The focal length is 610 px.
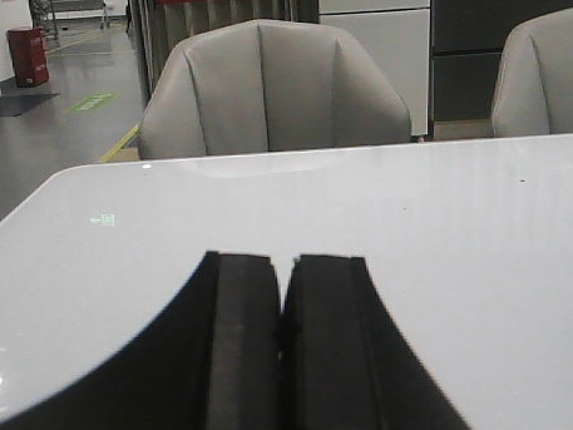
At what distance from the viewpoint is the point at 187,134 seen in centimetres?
107.7

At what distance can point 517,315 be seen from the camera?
0.477 meters

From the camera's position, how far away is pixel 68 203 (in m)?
0.762

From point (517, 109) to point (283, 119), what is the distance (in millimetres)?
416

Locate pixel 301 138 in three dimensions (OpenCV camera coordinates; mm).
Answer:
(29, -145, 1156)

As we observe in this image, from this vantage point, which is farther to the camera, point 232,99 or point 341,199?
point 232,99

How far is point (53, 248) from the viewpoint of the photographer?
2.118ft

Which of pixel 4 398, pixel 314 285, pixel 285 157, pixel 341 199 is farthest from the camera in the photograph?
pixel 285 157

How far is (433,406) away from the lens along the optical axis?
0.263 feet

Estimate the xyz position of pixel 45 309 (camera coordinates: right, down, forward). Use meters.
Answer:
(-0.204, 0.079, 0.533)

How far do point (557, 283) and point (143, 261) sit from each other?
1.220ft

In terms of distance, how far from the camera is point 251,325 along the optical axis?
96 mm

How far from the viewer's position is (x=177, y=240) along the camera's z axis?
0.642 m

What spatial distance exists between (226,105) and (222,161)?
283mm

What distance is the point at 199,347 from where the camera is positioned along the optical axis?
0.086m

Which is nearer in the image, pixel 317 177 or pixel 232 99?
pixel 317 177

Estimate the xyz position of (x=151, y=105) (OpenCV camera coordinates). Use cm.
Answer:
(-23.6, -19.0, 106.0)

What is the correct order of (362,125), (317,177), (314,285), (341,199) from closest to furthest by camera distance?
(314,285) < (341,199) < (317,177) < (362,125)

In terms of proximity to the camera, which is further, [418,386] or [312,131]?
[312,131]

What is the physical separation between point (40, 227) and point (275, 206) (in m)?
0.264

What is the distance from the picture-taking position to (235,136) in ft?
3.757

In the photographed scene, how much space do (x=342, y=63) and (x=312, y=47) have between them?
0.067 meters

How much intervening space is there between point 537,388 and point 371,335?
35.4cm
